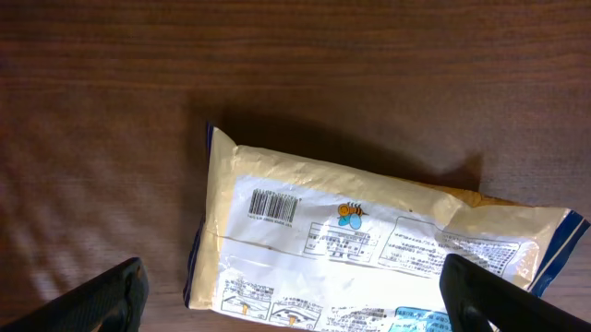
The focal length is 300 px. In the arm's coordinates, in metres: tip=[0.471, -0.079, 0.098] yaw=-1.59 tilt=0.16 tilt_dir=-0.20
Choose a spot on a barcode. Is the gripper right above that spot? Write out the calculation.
Barcode: at (273, 206)
Going straight down, the gripper lands at: (291, 190)
Error right in the picture: about -0.010 m
Error up in the picture: about -0.009 m
Picture right, in the arm's axes = (cos(yaw), sin(yaw)) = (cos(-1.59), sin(-1.59)) = (-0.019, -1.000)
Picture up, in the arm's axes = (-sin(yaw), cos(yaw)) = (1.000, -0.019)
Move = error right * picture right + error up * picture up = -0.010 * (-0.019, -1.000) + (-0.009) * (1.000, -0.019) = (-0.009, 0.010) m
Target = tip + move = (0.471, -0.079) + (-0.009, 0.010) = (0.462, -0.069) m
Length of the move = sqrt((-0.009)^2 + 0.010^2) = 0.013 m
Lined up (within 0.02 m)? 0.013 < 0.02, so yes
